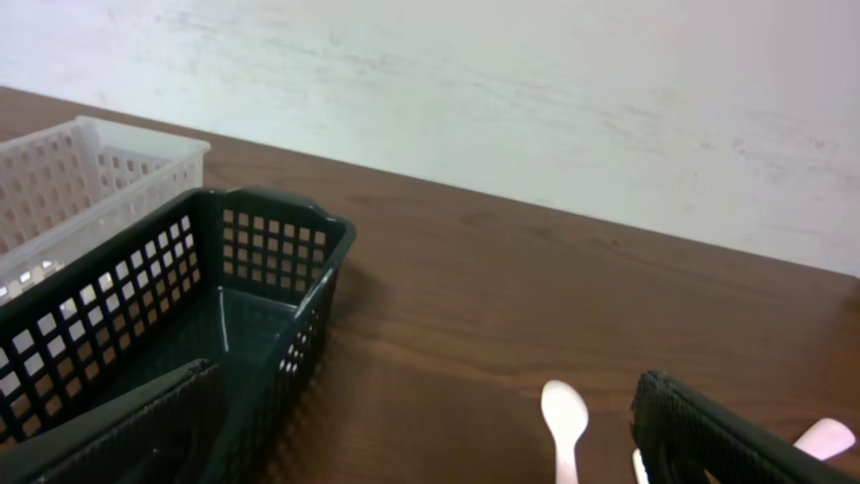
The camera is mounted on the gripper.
[request] If the gripper sweeps from the far left of the camera view to the far right, does it pass the white plastic spoon near (562, 405) before or after passing its current position?
[reply] after
[request] Which answer, right or left, is the mistaken side of the gripper where the white plastic spoon near (562, 405) sits in the camera view?
[reply] left
